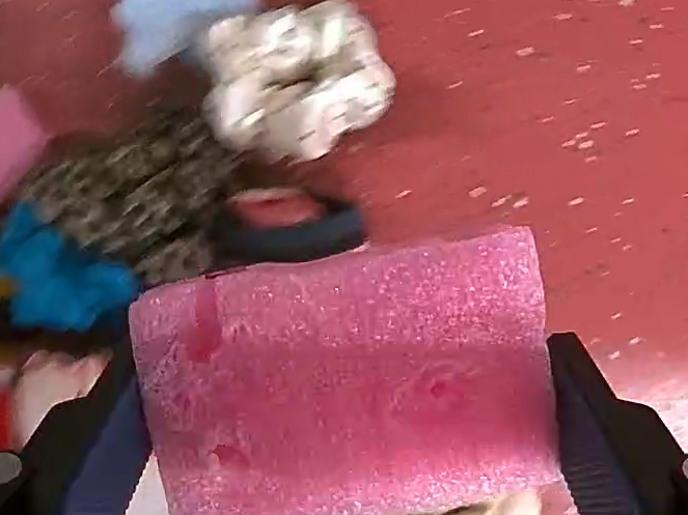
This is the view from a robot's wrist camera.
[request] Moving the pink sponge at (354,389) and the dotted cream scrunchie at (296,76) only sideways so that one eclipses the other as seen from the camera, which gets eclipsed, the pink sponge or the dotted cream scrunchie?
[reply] the dotted cream scrunchie
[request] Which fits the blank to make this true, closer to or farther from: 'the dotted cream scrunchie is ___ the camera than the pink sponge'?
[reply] farther from
